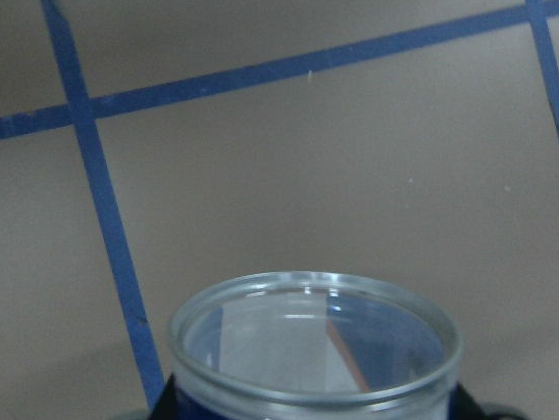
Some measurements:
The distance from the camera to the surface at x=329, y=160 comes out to 234mm.
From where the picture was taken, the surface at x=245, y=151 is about 226mm away.
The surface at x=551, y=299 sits 258mm from the camera.
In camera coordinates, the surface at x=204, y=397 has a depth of 125mm.
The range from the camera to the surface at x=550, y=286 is 258mm.
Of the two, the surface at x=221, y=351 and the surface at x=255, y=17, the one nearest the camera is the surface at x=221, y=351.
